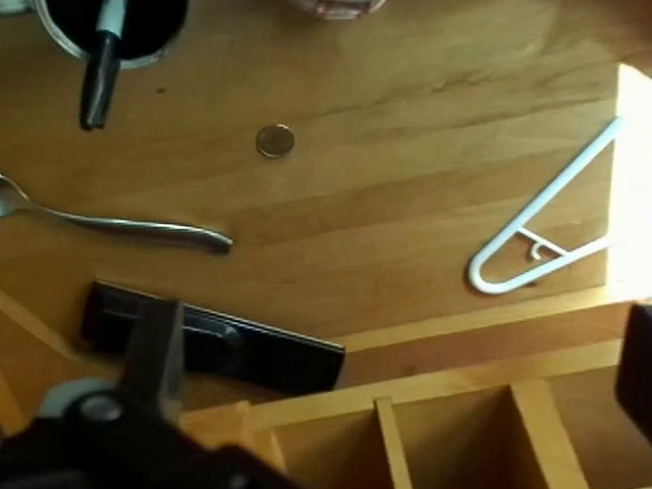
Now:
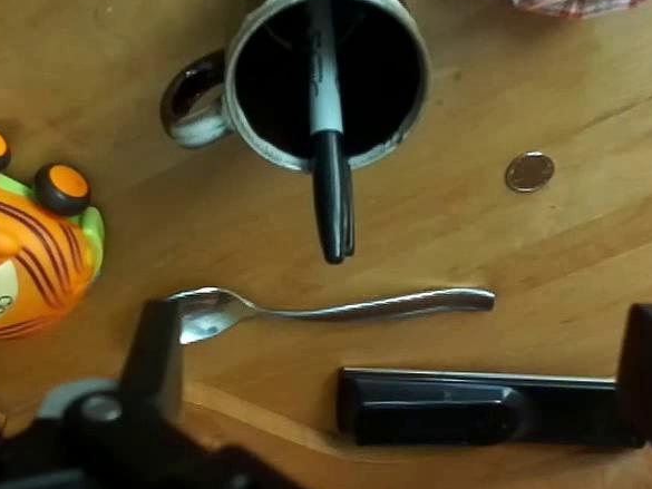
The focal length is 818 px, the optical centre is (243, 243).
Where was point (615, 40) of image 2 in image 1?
[352, 50]
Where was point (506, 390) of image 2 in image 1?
[228, 328]
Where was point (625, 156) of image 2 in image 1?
[348, 148]
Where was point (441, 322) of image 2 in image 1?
[186, 257]
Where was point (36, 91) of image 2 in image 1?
out of view
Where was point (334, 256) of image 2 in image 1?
[87, 124]
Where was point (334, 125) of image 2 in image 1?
[114, 29]
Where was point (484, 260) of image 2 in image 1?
[229, 209]
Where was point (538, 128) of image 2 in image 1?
[287, 106]
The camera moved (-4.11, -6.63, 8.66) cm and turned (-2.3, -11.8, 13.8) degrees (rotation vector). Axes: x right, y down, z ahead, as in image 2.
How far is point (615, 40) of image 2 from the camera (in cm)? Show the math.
Same point in image 1: (352, 50)
Lens distortion: small
Without the rotation = (352, 50) rotated by (2.3, 11.8, -13.8) degrees = (474, -37)
Disparity in x = 474 - 615 = -141 px
Pixels from centre = 474 - 243 = 231 px
Depth = (focal length × move right - pixels from centre × move ahead) / disparity = (818 × (-4.11) - 231 × 8.66) / (-141) = (-3361.98 - 2000.46) / (-141) = -5362.44 / (-141) = 38.0 cm
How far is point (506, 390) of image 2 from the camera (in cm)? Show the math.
Same point in image 1: (228, 328)
Lens distortion: small
Without the rotation = (228, 328) rotated by (2.3, 11.8, -13.8) degrees = (414, 277)
Disparity in y = 277 - 390 = -113 px
Pixels from centre = 277 - 243 = 34 px
Depth = (focal length × move down - pixels from centre × move ahead) / disparity = (818 × (-6.63) - 34 × 8.66) / (-113) = (-5423.34 - 294.44) / (-113) = -5717.78 / (-113) = 50.6 cm
